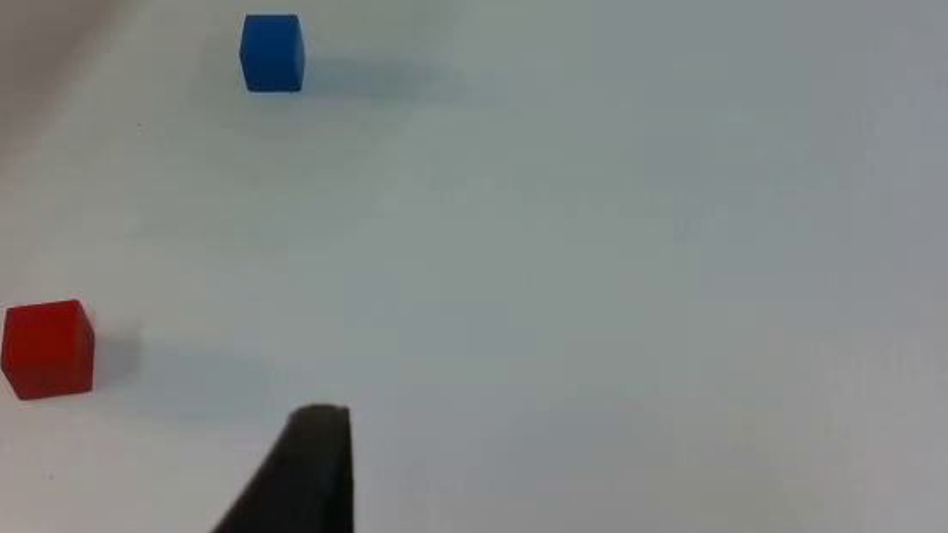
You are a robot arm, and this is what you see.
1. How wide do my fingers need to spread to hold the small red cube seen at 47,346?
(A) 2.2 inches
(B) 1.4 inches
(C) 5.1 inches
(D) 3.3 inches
B
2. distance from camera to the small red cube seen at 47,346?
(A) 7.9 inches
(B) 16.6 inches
B
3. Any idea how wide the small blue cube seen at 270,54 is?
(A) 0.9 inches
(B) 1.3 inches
B
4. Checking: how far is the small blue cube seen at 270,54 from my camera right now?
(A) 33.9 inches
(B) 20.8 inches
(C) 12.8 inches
B
